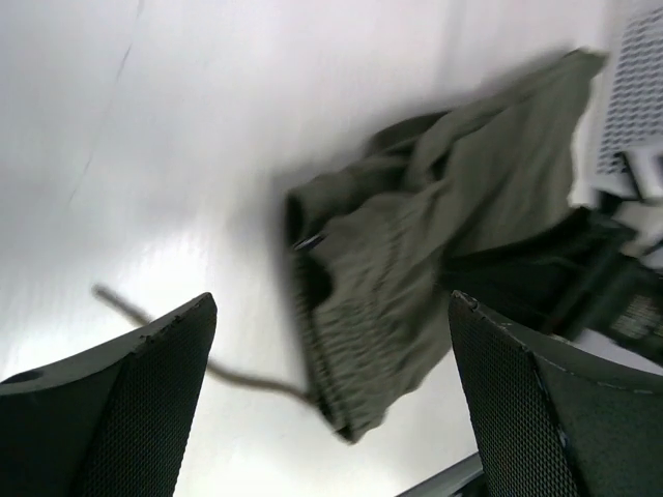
Quick check: fingertips to the shorts seen at column 414, row 269, along the approach axis, how far? Report lengths in cm. A rough figure will do. 11
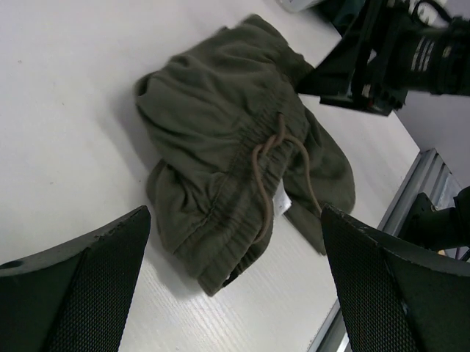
Quick check: fingertips to the brown drawstring seen at column 266, row 201, along the approach axis, how far? Report lengths in cm. A rough figure will do. 6
